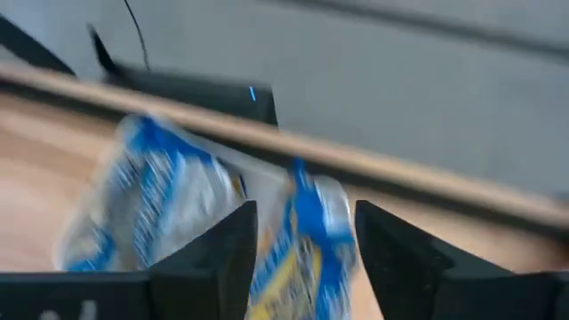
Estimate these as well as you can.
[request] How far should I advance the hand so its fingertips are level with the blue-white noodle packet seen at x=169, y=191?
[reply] 0.107 meters
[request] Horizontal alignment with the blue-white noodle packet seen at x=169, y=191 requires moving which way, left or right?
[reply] left
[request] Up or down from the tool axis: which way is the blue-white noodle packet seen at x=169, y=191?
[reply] down
